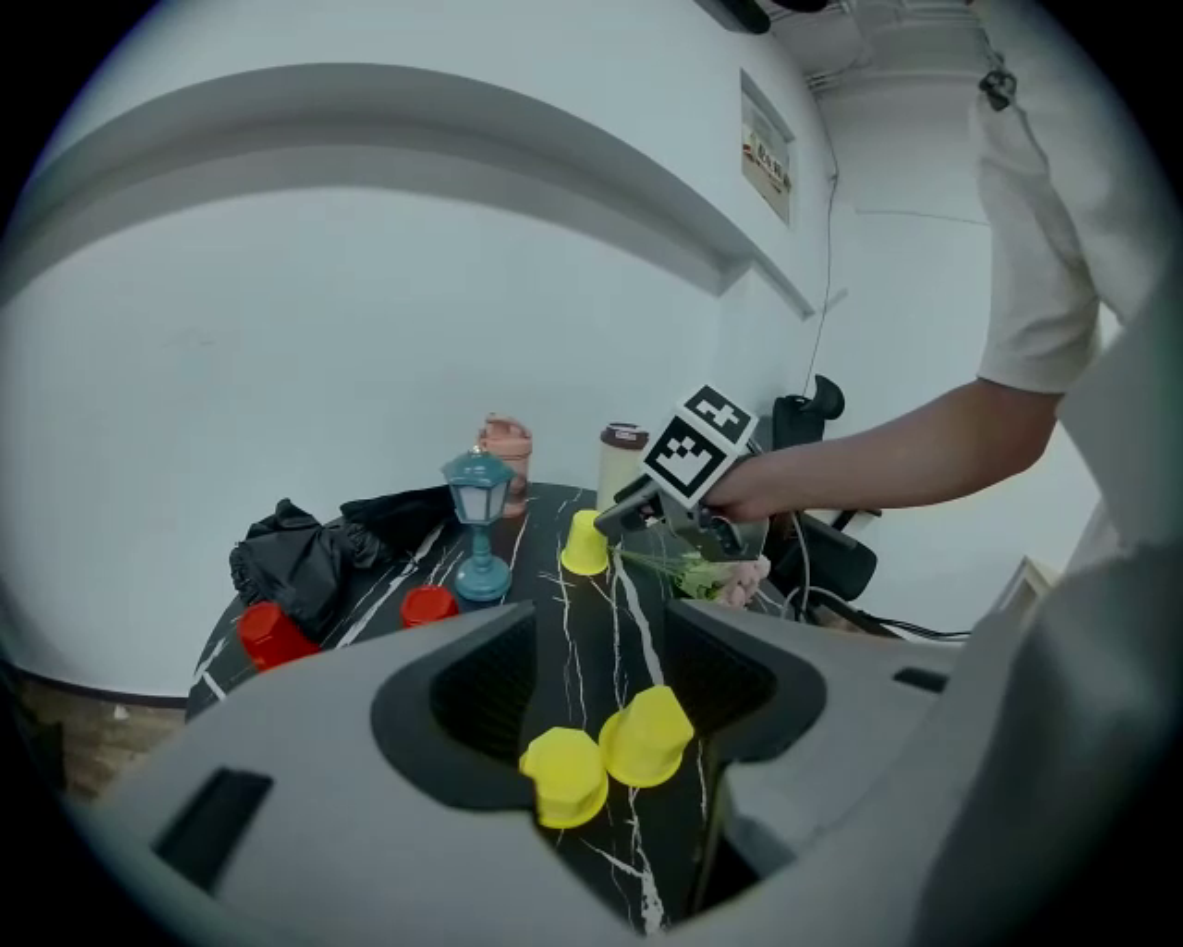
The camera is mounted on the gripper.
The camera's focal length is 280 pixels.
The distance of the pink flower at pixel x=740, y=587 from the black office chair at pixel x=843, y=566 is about 97 cm.
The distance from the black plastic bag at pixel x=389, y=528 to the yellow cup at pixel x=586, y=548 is 29 cm.
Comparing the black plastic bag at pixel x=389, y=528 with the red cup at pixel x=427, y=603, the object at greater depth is the black plastic bag.
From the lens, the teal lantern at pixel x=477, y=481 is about 27 cm away.
